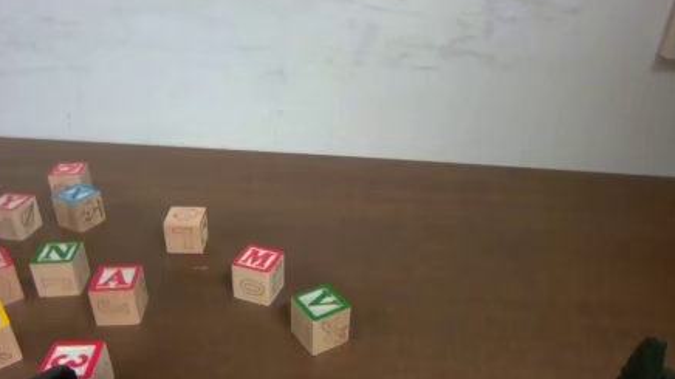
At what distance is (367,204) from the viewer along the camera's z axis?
526 mm

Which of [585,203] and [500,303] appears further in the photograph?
[585,203]

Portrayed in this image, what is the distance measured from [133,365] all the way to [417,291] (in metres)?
0.214

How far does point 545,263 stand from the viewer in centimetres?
44.8

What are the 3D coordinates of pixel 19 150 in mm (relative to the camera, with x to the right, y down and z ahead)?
(-389, -47, 606)

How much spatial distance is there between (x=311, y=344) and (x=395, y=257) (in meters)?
0.139

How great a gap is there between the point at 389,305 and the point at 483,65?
0.337 meters

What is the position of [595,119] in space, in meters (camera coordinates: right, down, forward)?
(0.312, -0.084, 0.617)

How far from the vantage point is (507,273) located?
43.2cm

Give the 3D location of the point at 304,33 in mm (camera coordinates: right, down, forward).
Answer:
(-38, -177, 578)

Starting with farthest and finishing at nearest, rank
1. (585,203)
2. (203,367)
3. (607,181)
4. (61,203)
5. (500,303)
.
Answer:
1. (607,181)
2. (585,203)
3. (61,203)
4. (500,303)
5. (203,367)

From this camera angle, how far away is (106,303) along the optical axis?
1.108 feet

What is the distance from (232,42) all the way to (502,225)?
0.360 meters

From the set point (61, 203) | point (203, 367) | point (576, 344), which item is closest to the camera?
point (203, 367)

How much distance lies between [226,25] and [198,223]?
26.6 centimetres

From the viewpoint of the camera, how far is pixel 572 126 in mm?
620

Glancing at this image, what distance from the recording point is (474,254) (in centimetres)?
45.4

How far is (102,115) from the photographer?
0.628 m

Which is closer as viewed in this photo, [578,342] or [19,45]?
[578,342]

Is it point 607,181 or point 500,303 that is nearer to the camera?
point 500,303

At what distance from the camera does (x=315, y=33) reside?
0.578 metres

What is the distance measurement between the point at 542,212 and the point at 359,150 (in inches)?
9.02

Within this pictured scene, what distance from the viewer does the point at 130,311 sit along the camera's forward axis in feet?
1.123
